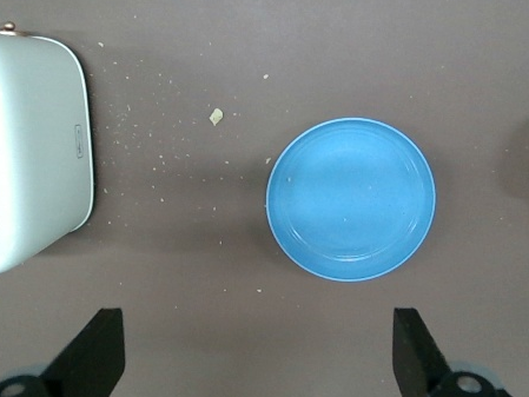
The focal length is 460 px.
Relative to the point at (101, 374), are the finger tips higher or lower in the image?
higher
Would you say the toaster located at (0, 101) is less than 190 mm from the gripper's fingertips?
no
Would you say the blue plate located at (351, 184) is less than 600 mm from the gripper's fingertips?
yes
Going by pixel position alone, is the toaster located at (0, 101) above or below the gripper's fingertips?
above
